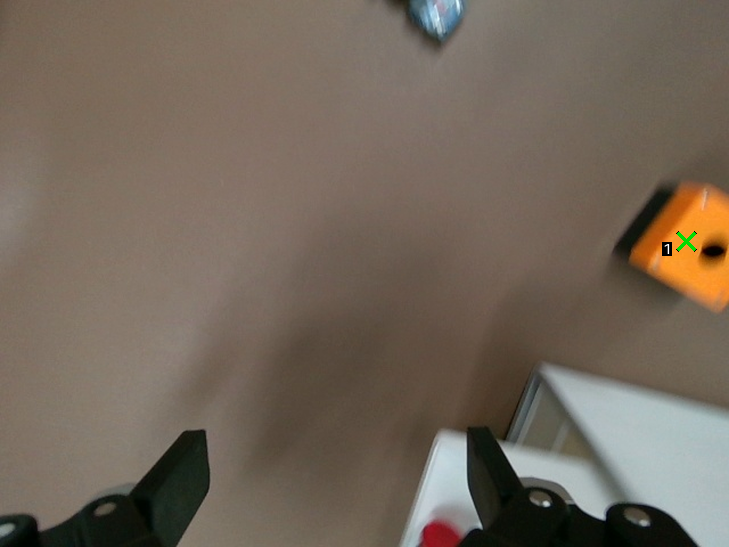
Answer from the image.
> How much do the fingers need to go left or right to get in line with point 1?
For the fingers to line up with point 1, the hand should shift 27.7 cm to the right.
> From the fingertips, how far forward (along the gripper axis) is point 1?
Along the gripper's pointing direction, point 1 lies ahead of the fingertips by 20.4 cm.
